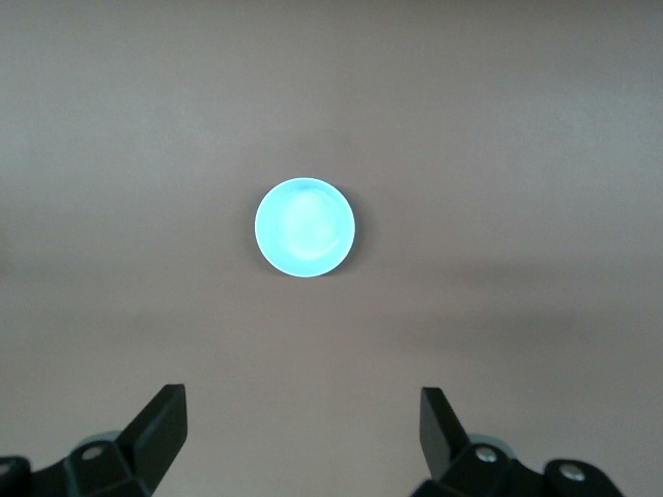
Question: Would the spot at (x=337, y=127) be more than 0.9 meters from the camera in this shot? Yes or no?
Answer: no

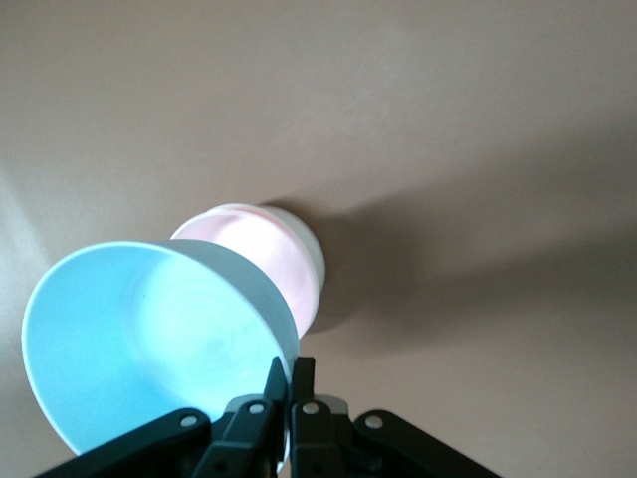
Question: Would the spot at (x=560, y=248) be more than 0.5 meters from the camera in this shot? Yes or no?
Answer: no

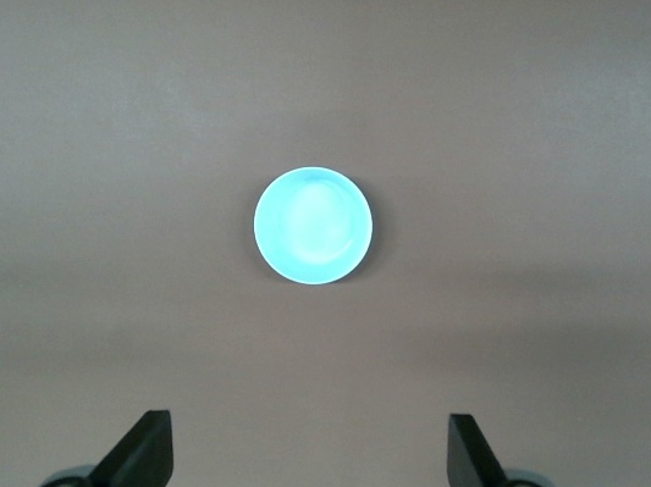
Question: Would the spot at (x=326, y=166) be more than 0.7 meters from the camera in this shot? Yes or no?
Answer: no

